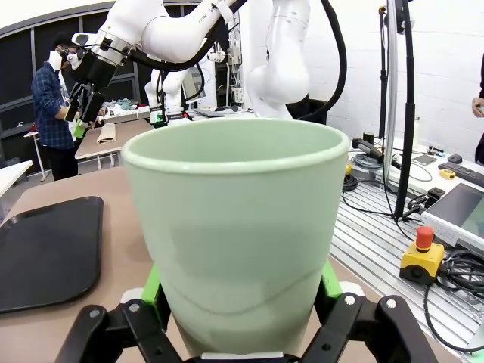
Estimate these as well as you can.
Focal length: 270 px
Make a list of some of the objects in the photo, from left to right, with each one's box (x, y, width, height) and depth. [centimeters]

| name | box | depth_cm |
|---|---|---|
| black tray | [0, 197, 104, 116] | 37.1 |
| rolled beige cloth | [97, 123, 19, 21] | 190.4 |
| black metal pole | [377, 7, 11, 132] | 122.7 |
| black metal pole | [394, 0, 21, 221] | 49.0 |
| white bottle | [412, 116, 8, 33] | 115.9 |
| black keyboard | [439, 162, 45, 26] | 74.3 |
| yellow tape measure | [440, 169, 16, 11] | 79.5 |
| black computer mouse | [448, 154, 15, 10] | 94.8 |

